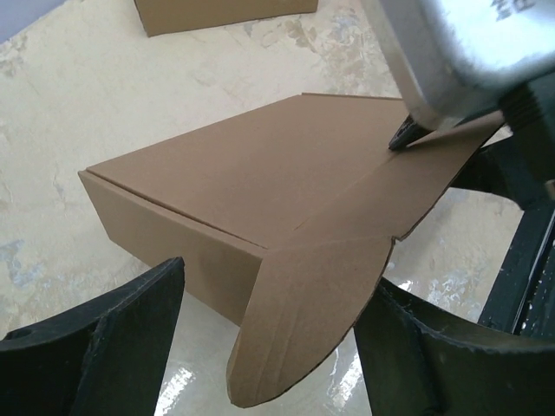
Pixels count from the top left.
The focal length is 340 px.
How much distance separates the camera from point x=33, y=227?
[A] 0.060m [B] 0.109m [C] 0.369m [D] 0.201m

C

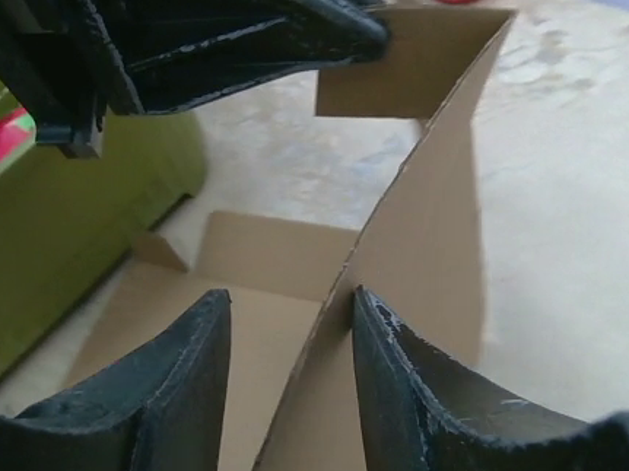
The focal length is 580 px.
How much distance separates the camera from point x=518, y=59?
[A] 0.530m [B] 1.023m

A

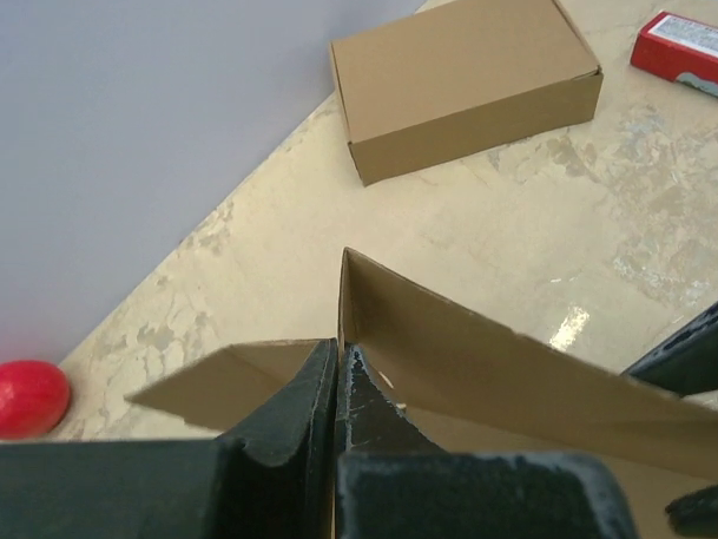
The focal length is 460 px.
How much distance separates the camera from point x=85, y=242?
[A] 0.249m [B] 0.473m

B

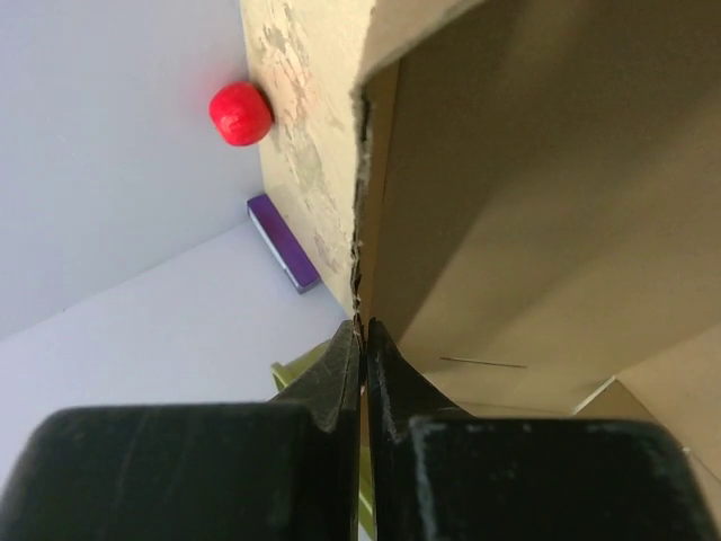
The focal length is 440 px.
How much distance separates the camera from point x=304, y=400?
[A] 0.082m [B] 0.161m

A

